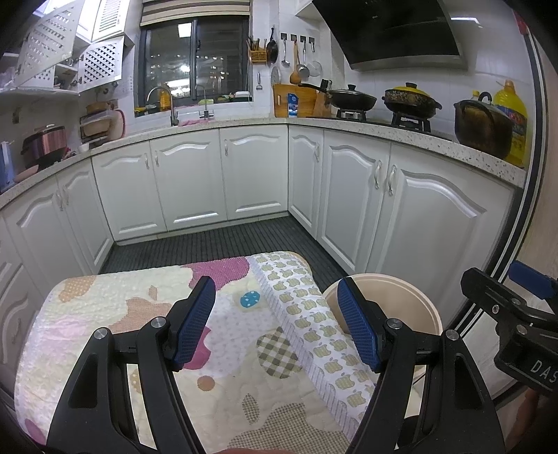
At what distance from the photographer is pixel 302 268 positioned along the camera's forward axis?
37.5 centimetres

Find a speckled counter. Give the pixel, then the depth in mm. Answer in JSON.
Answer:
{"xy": [384, 129], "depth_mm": 589}

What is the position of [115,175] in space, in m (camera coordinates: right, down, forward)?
(-1.062, -0.351, 1.095)

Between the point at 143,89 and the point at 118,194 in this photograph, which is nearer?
the point at 118,194

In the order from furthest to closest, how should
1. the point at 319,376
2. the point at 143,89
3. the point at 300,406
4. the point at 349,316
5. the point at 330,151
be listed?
the point at 143,89 > the point at 330,151 > the point at 319,376 > the point at 300,406 > the point at 349,316

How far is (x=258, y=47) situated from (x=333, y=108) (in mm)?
885

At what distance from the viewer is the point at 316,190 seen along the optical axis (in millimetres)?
1179

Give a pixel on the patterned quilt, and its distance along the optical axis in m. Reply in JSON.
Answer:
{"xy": [139, 314], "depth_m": 0.270}

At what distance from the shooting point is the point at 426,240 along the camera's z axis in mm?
546

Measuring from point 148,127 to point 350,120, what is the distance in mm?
1617

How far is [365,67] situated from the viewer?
1.107 meters

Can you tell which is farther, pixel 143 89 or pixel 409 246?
pixel 143 89

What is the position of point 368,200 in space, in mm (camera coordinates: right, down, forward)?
(363, -109, 787)

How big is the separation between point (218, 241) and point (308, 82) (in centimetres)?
147.4

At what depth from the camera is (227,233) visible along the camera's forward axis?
4.860 ft

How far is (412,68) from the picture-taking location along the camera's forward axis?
2.681 ft

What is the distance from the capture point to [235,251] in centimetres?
130.3

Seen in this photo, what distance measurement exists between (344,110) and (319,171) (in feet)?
1.454

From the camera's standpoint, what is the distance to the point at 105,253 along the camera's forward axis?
1.122m
